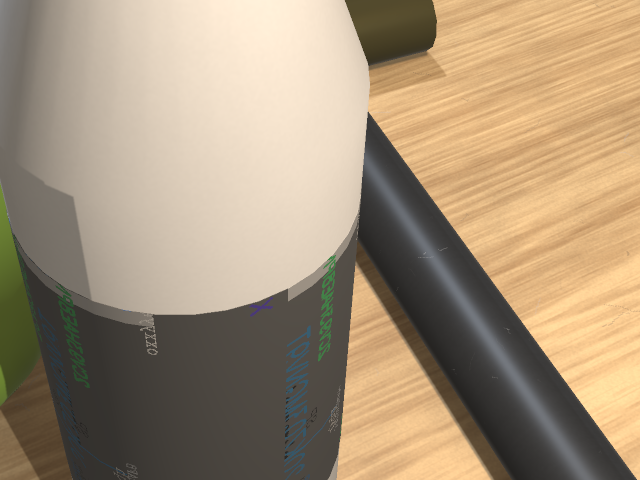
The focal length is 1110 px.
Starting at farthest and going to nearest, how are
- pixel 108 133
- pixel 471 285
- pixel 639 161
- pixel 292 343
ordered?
pixel 639 161 > pixel 471 285 > pixel 292 343 > pixel 108 133

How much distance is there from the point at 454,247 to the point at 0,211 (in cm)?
12.1

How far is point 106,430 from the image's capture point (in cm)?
19.9

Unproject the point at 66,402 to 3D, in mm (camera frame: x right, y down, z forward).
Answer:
(-46, 30, 203)

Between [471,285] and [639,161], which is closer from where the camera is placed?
[471,285]

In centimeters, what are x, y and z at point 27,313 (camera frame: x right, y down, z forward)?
(-6.8, 1.7, 26.0)

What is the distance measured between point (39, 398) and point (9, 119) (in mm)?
154

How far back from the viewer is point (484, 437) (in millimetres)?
293

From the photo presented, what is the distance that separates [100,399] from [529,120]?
22.9 cm

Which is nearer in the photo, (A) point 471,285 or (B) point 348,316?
(B) point 348,316

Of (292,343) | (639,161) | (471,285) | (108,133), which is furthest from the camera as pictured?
(639,161)

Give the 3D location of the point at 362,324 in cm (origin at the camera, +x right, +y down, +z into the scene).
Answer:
(1.2, 2.4, 31.7)

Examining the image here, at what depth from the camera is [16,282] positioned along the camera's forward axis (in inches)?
10.07

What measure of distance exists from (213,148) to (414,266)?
15.9 cm

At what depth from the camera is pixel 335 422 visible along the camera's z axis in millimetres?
225

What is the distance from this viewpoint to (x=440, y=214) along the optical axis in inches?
12.48

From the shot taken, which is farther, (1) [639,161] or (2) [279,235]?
(1) [639,161]

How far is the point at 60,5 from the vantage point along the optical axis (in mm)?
144

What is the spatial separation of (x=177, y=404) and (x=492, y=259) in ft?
0.555

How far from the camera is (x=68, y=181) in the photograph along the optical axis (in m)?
0.154

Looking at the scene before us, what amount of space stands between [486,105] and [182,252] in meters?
0.244

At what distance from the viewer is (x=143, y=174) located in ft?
0.494

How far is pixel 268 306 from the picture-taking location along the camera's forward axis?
174 millimetres
